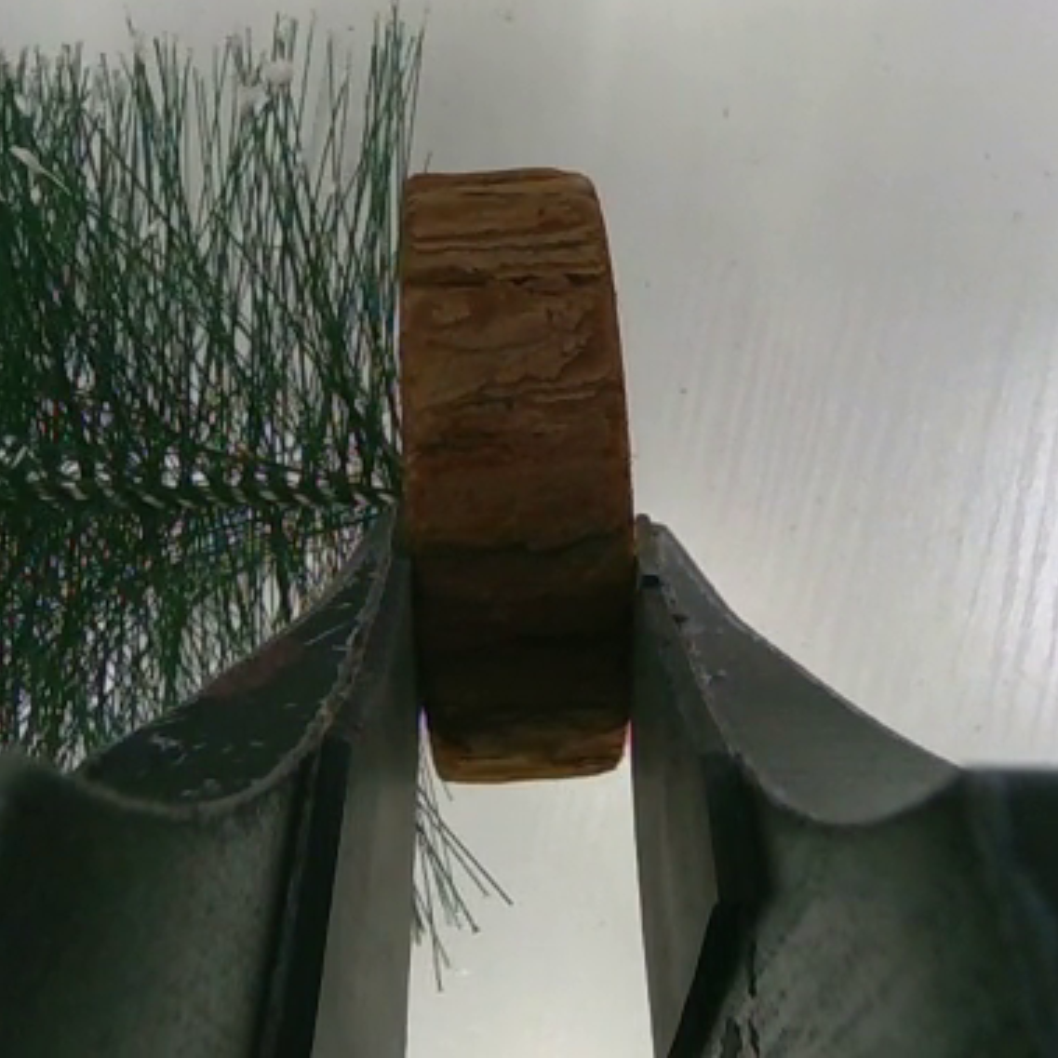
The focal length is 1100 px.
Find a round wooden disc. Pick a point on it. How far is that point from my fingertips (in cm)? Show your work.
Where the fingertips would meet: pixel (539, 546), depth ≈ 14.9 cm
Round wooden disc: pixel (515, 414), depth ≈ 12.4 cm
Forward = object depth - fingertip depth = 12.4 - 14.9 = -2.5 cm
Right of the fingertips ≈ -0.2 cm
Down from the fingertips ≈ -1.8 cm
Total distance = √(forward² + right² + down²) = √((-2.5)² + (-0.2)² + (-1.8)²) = 3.1 cm
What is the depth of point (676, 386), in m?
0.28
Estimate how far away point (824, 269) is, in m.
0.27
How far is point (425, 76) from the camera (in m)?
0.28
